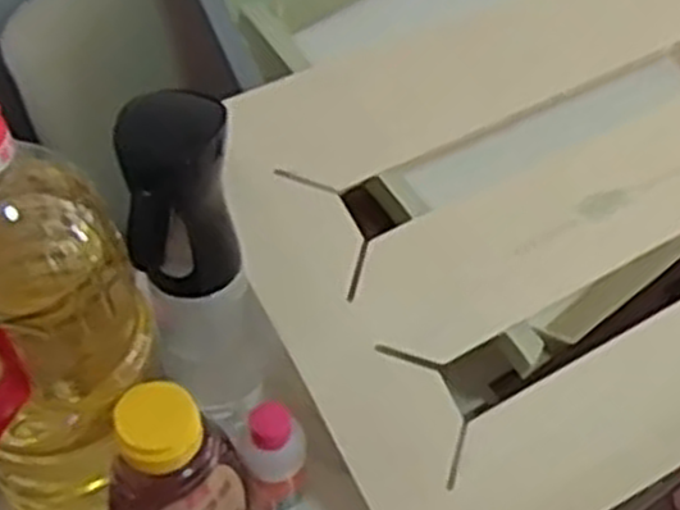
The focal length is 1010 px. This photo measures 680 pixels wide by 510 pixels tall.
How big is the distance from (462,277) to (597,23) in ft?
0.727

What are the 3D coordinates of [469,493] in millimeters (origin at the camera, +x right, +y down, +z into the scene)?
(72, 133, 565)

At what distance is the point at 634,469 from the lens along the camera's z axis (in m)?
0.577

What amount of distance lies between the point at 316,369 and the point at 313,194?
10.3 centimetres

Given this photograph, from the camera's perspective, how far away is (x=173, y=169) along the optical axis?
1.588ft

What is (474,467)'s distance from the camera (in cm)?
57.0

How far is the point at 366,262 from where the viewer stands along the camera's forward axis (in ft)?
1.940

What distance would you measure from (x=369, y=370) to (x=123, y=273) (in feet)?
0.491

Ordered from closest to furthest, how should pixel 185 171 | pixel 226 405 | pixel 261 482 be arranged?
pixel 185 171
pixel 261 482
pixel 226 405

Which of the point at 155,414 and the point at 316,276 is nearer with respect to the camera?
the point at 155,414

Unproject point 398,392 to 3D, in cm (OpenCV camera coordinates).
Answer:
(3.3, 7.8, 57.5)

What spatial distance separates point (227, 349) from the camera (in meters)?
0.612

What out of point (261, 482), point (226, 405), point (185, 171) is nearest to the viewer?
point (185, 171)

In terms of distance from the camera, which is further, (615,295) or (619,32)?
(619,32)

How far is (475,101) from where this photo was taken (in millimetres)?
645

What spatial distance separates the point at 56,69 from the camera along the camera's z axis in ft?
2.481

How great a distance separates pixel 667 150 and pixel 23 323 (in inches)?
16.19

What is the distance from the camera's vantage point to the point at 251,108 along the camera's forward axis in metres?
0.612

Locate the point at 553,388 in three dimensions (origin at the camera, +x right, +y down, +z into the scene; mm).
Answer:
(125, 78, 591)

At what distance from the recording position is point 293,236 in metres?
0.584

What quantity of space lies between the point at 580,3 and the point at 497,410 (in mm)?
292

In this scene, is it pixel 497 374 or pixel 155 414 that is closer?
pixel 155 414

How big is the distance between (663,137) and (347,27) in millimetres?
232
